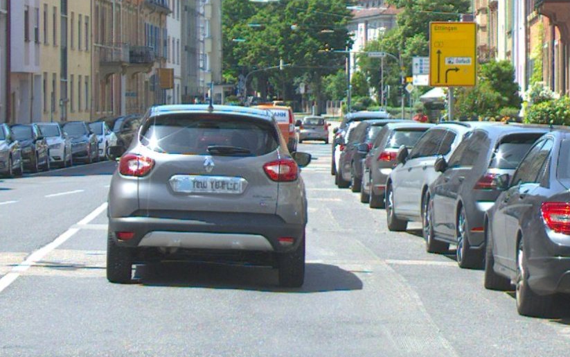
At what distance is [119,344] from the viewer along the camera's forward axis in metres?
15.2

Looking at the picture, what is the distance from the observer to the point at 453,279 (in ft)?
69.0

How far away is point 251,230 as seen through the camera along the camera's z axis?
19.8 m

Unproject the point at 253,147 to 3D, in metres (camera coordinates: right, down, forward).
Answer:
(-0.26, -0.26, 19.98)

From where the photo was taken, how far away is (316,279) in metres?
20.4

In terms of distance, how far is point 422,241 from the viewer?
27058 mm

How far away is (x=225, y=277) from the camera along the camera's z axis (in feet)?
68.9

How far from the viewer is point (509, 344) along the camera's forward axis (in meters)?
15.5

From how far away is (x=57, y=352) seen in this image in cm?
1448

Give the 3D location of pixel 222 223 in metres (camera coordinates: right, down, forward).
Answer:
(-0.52, 0.37, 19.88)

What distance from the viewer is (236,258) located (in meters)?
20.8
